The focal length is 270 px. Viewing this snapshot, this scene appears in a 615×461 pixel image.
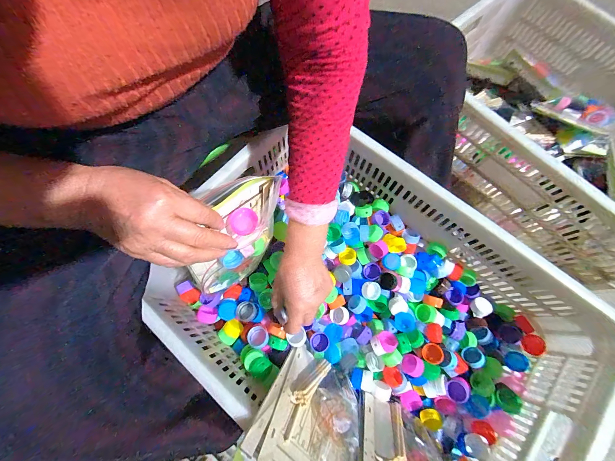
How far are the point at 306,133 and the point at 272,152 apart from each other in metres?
0.181

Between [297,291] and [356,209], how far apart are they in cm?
22.2

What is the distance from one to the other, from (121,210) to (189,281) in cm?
26.8

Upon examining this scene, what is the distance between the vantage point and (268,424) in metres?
0.308

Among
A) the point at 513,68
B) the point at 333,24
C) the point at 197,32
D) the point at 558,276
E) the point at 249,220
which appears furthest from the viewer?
the point at 513,68

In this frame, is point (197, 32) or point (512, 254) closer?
point (197, 32)

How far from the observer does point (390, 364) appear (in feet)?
1.487

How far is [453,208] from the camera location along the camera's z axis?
40.9cm

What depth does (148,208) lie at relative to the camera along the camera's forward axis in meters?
0.228

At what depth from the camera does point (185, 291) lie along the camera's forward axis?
46.6cm

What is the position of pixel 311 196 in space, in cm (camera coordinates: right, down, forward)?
(0.5, -4.3, 33.2)

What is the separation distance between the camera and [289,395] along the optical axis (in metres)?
0.356

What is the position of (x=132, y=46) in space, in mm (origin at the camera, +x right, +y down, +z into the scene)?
(-125, -132, 190)

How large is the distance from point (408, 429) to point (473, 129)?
52.8 centimetres

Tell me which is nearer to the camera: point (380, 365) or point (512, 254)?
point (512, 254)

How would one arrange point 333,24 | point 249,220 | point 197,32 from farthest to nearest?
1. point 249,220
2. point 333,24
3. point 197,32

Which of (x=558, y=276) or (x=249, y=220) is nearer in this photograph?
(x=249, y=220)

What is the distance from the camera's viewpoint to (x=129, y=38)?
0.186 m

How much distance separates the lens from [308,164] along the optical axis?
0.321 m

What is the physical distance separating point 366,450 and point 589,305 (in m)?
0.357

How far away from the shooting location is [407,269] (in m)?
0.490

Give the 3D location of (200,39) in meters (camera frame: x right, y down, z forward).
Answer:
(-0.086, -0.154, 0.214)

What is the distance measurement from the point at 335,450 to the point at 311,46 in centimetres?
46.0
